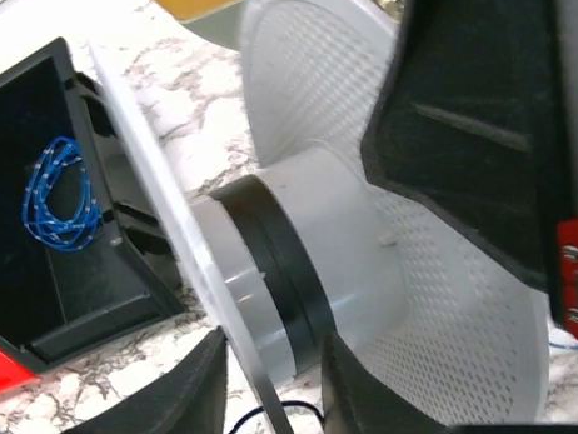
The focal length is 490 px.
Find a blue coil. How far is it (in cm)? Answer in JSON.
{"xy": [70, 235], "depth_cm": 36.9}
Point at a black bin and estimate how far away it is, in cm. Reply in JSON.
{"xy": [45, 304], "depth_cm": 35.4}
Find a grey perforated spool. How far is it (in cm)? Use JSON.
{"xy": [464, 358], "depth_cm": 15.0}
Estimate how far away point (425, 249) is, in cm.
14.5
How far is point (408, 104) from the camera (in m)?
0.11
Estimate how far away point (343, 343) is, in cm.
13.1
